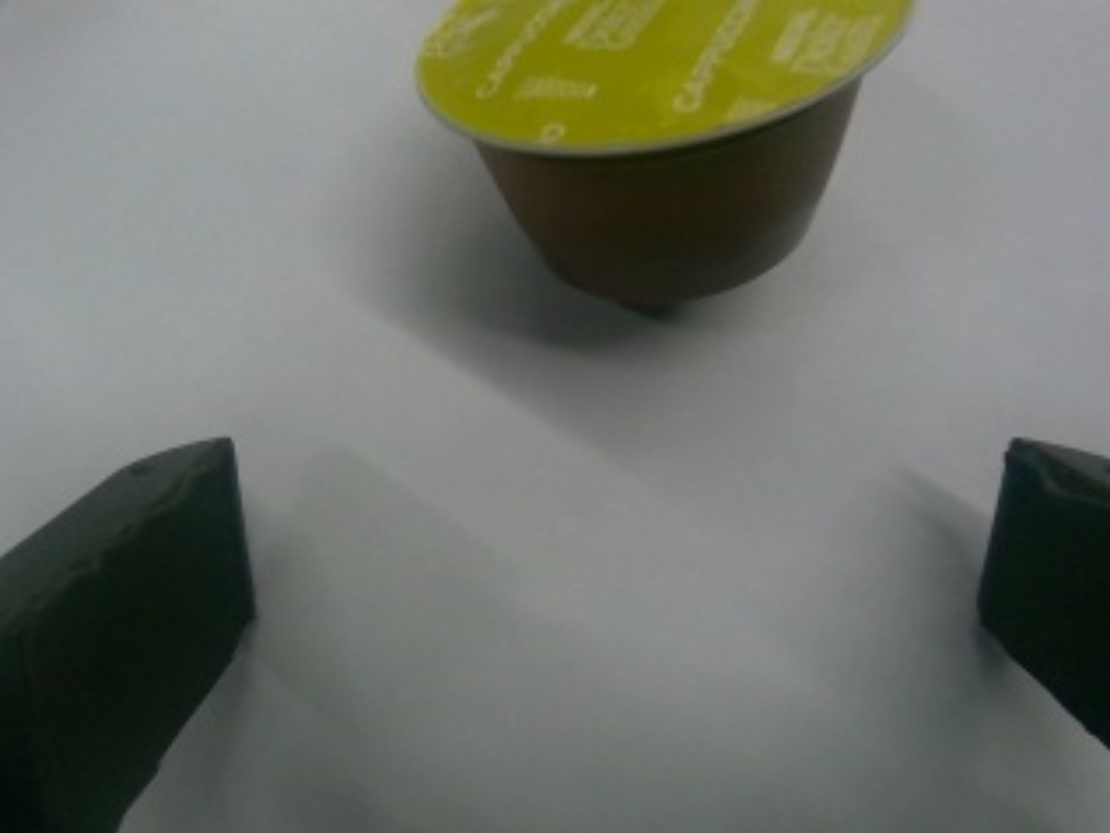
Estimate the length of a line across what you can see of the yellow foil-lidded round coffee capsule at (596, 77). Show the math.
Actual span ≈ 4.4 cm
Opposite edges: (418, 77), (852, 77)
Span in pixels = 852 − 418 = 434 px
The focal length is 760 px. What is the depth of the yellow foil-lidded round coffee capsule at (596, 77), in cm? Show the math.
Distance = focal length × actual span / span in pixels = 760 × 4.4 / 434 = 7.7 cm
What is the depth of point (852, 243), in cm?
11.3
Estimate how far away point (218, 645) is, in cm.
8.0
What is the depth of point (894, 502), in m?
0.102
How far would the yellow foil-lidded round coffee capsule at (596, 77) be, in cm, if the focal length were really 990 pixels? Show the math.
Distance = focal length × actual span / span in pixels = 990 × 4.4 / 434 = 10.0 cm
